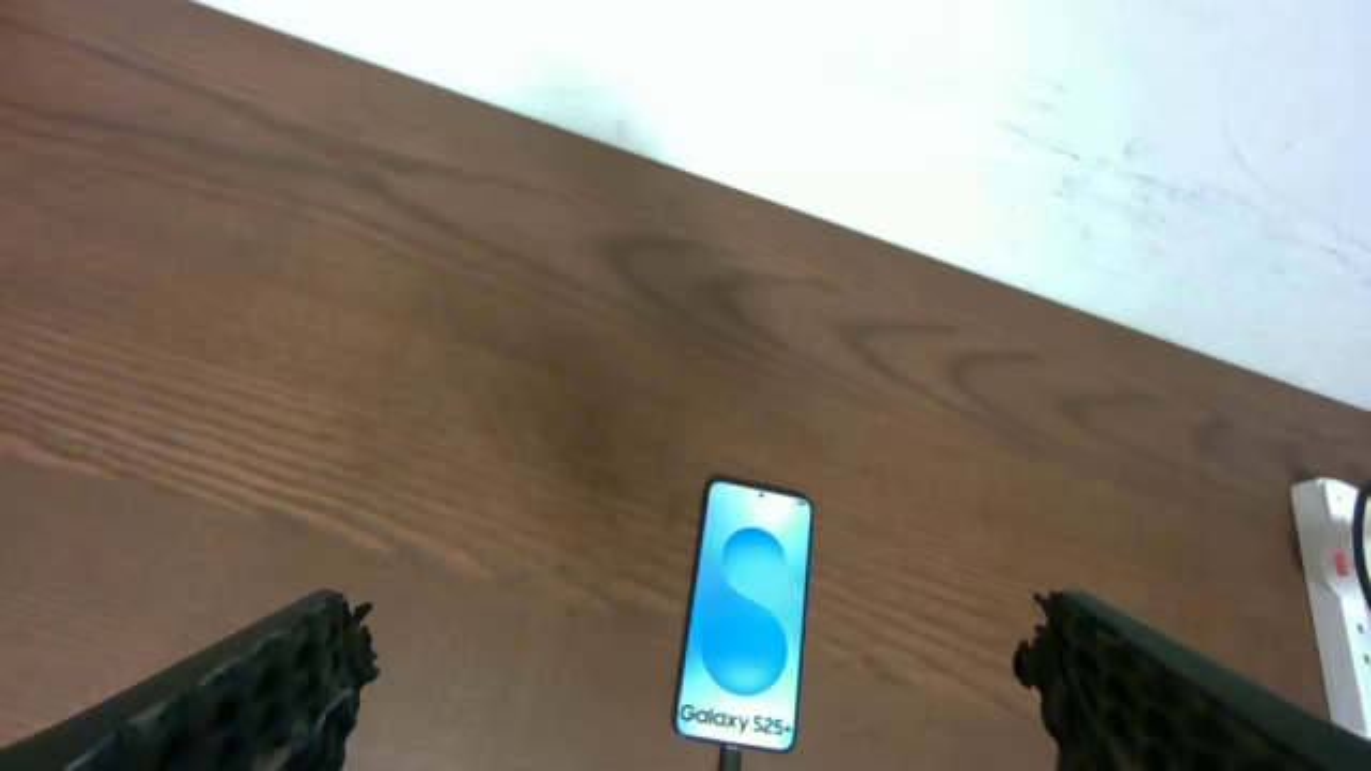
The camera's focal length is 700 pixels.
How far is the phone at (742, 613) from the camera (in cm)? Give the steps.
Real size ≈ 7.5 cm
Edge pixels: (689, 606), (804, 621)
Apparent size = √((804 − 689)² + (621 − 606)²) = 116 px
Distance = focal length × real size ÷ apparent size = 700 × 7.5 ÷ 116 = 45.3 cm
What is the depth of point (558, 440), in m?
0.463
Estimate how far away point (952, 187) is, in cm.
54.1
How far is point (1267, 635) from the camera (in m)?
0.537
